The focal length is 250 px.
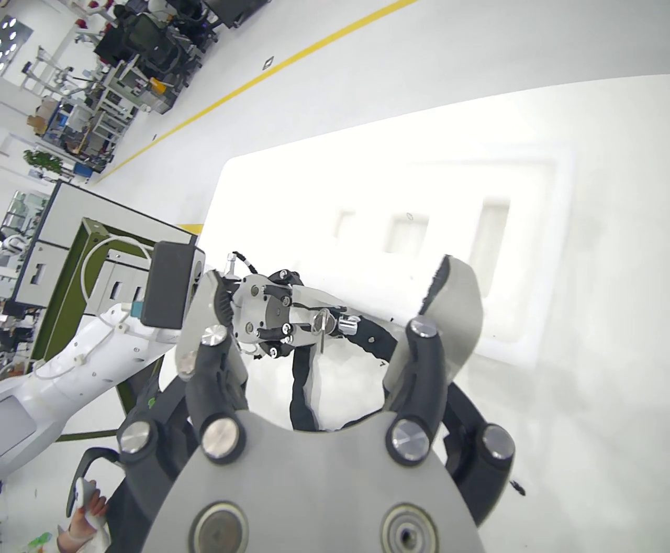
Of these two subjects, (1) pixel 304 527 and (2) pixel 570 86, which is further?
(2) pixel 570 86

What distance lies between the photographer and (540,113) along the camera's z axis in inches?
9.91

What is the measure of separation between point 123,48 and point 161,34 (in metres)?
0.594

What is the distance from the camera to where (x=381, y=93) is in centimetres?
124.2

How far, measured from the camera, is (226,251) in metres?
0.552

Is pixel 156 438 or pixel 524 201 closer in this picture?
pixel 156 438

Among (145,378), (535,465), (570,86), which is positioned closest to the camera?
(535,465)

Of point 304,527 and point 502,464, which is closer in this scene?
point 304,527

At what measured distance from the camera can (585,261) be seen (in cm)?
20.8

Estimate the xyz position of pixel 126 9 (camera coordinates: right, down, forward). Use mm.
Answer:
(-2415, -3269, 2747)

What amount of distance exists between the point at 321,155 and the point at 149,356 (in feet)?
1.310

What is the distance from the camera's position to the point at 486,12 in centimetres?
99.2

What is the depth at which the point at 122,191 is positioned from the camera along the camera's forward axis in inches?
169.25

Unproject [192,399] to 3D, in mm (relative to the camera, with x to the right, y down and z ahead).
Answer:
(-37, 37, 71)

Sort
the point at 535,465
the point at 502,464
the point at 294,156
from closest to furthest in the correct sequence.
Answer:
the point at 502,464 < the point at 535,465 < the point at 294,156

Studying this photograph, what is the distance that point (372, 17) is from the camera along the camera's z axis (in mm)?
1456

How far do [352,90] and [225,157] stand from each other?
4.165ft

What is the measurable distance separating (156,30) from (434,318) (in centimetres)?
491.5

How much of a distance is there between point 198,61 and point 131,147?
7.316 ft

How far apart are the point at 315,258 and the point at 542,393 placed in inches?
11.13

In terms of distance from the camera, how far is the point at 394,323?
10.41 inches

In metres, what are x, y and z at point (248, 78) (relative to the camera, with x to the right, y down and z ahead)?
(-0.695, -1.832, 2.305)

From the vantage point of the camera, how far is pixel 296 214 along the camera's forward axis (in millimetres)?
445
